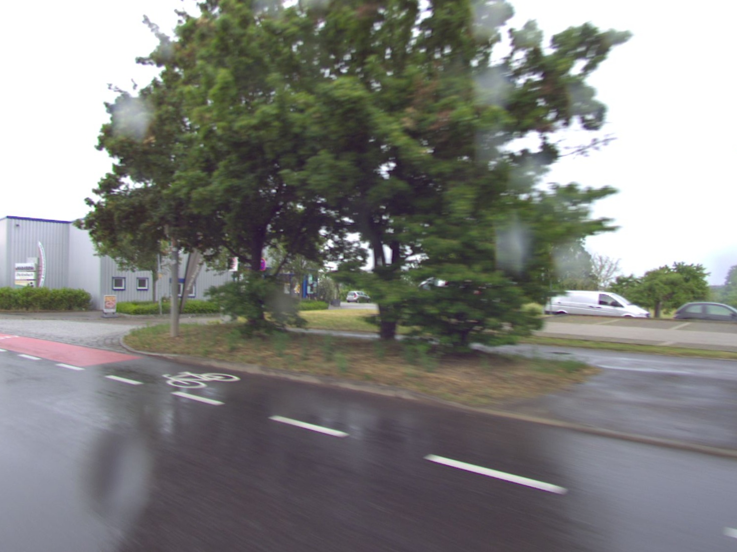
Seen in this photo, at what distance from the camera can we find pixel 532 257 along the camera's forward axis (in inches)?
302

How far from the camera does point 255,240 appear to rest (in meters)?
14.6

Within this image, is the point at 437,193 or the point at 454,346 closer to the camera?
the point at 454,346

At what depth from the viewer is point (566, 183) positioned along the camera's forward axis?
8275 mm

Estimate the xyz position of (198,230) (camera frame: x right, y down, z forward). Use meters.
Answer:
(-3.86, -1.01, 11.04)

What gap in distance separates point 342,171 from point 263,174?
2227mm

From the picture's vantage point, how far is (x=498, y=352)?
8.58 metres

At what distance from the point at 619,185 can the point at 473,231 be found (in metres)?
2.67

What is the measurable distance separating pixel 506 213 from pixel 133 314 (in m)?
23.4

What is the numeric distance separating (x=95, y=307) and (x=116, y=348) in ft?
74.0

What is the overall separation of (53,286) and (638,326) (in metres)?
34.7

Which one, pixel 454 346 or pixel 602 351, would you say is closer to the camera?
pixel 454 346

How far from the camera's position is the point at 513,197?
7.51 metres

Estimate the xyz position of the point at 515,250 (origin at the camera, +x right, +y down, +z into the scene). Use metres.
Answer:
(2.18, -0.37, 7.60)

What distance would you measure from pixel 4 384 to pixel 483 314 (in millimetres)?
34157

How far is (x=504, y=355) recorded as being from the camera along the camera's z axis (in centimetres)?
850

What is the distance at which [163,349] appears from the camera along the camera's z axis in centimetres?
1002

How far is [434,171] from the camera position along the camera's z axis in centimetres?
797

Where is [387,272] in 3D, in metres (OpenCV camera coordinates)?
(0.35, -0.07, 9.14)

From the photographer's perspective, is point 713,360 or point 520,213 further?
point 713,360

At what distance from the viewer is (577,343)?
11.3m

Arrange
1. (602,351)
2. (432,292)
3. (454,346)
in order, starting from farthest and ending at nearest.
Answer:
(602,351) > (454,346) > (432,292)

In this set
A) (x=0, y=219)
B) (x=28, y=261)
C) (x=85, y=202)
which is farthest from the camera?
(x=0, y=219)
